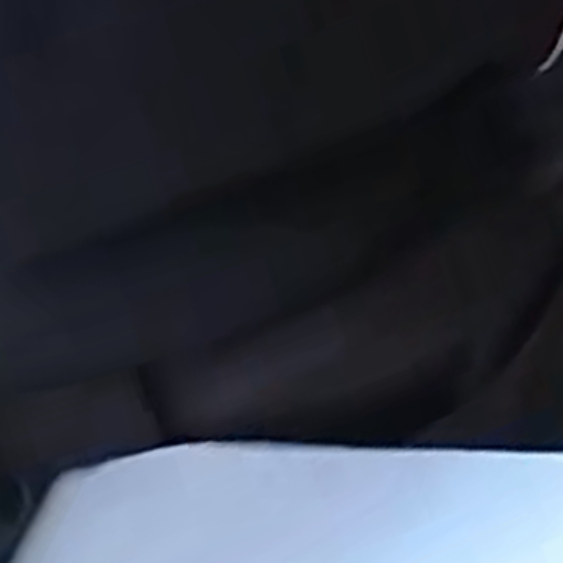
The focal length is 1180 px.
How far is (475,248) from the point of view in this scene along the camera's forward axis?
0.420m

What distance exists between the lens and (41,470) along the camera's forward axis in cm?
43.1

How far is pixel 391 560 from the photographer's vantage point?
0.275 m

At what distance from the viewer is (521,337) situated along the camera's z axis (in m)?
0.445

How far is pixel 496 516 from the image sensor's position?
26.9cm

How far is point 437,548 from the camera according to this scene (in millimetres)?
271

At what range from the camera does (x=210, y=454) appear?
32.7cm

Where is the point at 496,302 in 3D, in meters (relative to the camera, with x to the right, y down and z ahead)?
(0.080, 0.008, 0.433)

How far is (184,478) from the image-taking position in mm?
327

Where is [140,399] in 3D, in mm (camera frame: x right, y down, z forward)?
(-45, 38, 389)

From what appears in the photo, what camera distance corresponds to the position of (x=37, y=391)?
1.325ft

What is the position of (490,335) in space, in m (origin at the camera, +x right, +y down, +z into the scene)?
(0.079, 0.021, 0.443)
